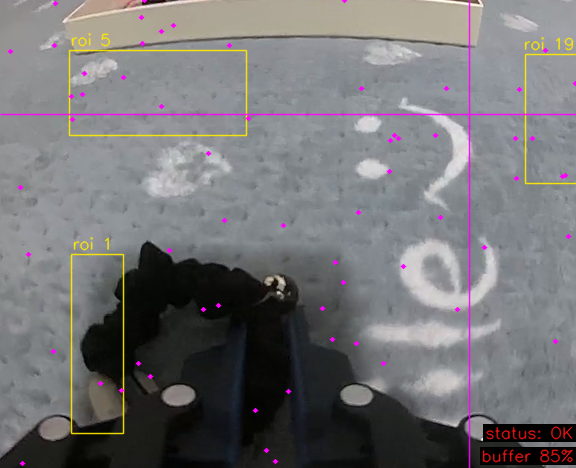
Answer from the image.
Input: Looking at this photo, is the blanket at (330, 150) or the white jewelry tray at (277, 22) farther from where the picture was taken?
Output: The white jewelry tray
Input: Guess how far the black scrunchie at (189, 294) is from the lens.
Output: 124 mm
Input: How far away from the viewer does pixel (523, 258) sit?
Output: 142 mm
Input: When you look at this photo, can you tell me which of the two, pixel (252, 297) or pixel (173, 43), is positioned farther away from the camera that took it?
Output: Pixel (173, 43)
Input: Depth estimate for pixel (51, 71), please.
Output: 279 mm
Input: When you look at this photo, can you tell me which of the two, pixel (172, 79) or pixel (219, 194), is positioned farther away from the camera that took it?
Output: Pixel (172, 79)
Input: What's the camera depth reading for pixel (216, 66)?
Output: 246 mm
